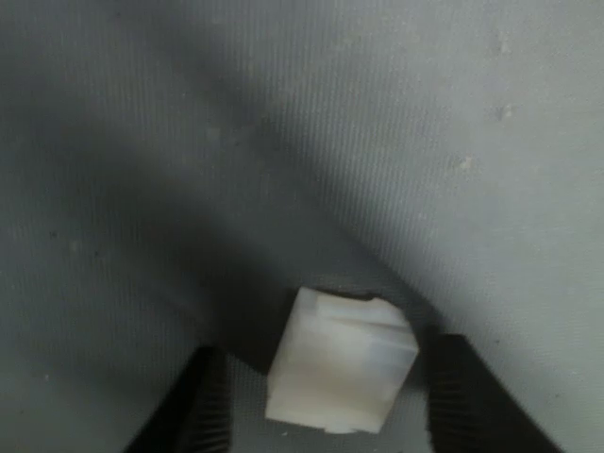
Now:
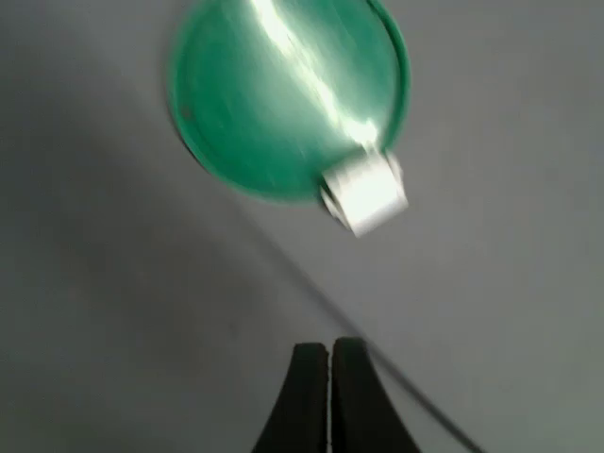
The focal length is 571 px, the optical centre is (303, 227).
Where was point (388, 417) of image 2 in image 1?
on the gripper
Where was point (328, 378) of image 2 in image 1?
on the gripper
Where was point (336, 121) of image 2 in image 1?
out of view
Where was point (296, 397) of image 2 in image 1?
on the gripper
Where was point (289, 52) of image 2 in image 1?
out of view
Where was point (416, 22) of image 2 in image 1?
out of view
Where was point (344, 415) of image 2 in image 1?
on the gripper
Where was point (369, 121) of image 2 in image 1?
out of view
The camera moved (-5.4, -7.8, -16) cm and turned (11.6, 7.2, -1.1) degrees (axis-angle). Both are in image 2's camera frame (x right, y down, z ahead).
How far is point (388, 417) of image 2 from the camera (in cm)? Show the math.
Same point in image 1: it moves with the camera, so can't triangulate
Depth ≈ 8.7 cm
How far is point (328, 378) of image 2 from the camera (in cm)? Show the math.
Same point in image 1: it moves with the camera, so can't triangulate
Depth ≈ 9.8 cm
